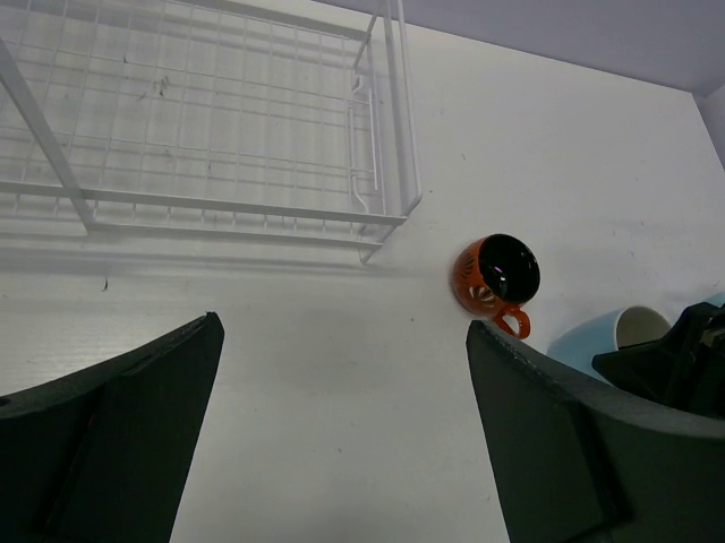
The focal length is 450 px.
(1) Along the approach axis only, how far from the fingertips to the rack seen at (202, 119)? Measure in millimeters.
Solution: Counting only the direction the gripper points, the rack seen at (202, 119) is ahead of the jaw tips by 325 millimeters.
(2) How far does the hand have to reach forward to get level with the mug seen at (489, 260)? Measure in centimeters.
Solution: The approach-axis offset between the TCP and the mug seen at (489, 260) is 23.3 centimeters.
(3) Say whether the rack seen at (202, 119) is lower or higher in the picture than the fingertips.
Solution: The rack seen at (202, 119) is higher in the picture.
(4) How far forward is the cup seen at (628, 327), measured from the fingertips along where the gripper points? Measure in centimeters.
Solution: Moving straight along its axis, the tool tip reaches the level of the cup seen at (628, 327) after 15.3 centimeters.
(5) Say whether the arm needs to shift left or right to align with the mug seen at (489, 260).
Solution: To reach the mug seen at (489, 260), the hand has to go right.
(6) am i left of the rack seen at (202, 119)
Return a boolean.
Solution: False
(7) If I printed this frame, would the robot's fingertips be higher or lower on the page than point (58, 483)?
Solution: The robot's fingertips are higher in the frame.
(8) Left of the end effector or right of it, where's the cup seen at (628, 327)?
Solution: To center on the cup seen at (628, 327), the arm must translate right.
